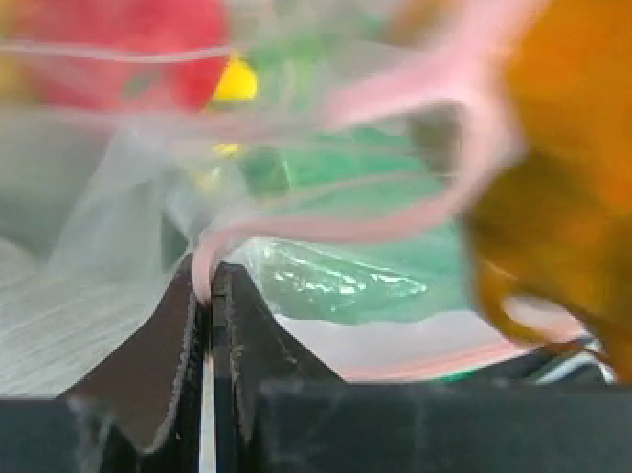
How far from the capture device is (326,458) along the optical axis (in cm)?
3.4

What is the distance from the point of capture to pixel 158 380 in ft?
0.288

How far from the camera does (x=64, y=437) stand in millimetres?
33

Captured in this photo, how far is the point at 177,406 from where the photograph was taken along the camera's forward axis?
8.0 centimetres

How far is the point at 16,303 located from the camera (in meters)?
0.400

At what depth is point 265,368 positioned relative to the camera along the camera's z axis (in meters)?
0.093

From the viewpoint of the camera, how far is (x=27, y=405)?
34 millimetres

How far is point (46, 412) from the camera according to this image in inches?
1.31

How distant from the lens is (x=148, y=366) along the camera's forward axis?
0.302 ft
